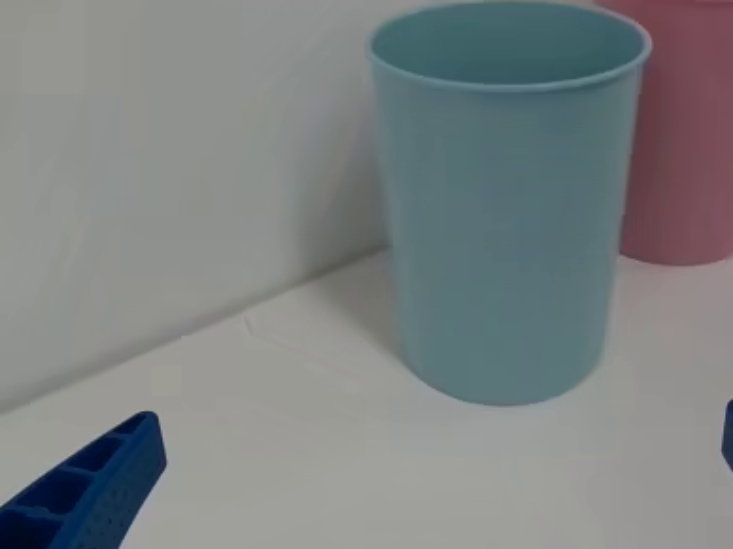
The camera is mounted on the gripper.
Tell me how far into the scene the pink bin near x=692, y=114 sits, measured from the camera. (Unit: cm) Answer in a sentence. Along the camera's viewing axis, the pink bin near x=692, y=114 is 54.8 cm out.
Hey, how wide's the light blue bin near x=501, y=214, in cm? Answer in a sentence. In reality, the light blue bin near x=501, y=214 is 14.6 cm wide.
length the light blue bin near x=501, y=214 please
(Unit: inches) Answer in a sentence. The real-world length of the light blue bin near x=501, y=214 comes to approximately 10.6 in.
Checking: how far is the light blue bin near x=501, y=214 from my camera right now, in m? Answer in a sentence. Relative to the camera, the light blue bin near x=501, y=214 sits at a depth of 0.405 m.
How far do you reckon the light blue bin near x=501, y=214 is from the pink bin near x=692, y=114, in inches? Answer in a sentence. The vector from the light blue bin near x=501, y=214 to the pink bin near x=692, y=114 has a length of 8.7 in.
